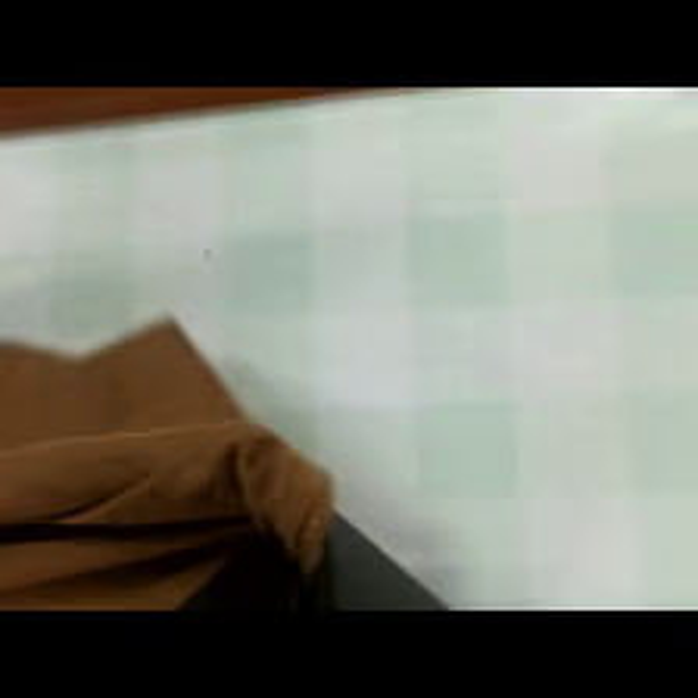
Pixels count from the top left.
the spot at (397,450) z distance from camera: 275 millimetres
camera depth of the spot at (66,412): 289 millimetres
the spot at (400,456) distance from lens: 275 millimetres
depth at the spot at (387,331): 281 millimetres
